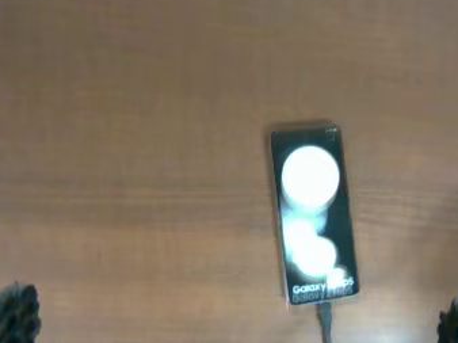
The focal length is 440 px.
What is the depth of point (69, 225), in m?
0.38
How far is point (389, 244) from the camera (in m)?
0.43
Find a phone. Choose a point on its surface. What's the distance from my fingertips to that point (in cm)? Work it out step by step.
Where the fingertips would meet: at (245, 315), depth ≈ 9.5 cm
Phone: at (310, 187), depth ≈ 41.6 cm
Forward = object depth − fingertip depth = 41.6 − 9.5 = 32.1 cm
Right of the fingertips ≈ 5.8 cm
Down from the fingertips ≈ -0.7 cm
Distance = √(forward² + right² + down²) = √(32.1² + 5.8² + (-0.7)²) = 32.6 cm
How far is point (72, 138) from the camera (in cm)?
38.8
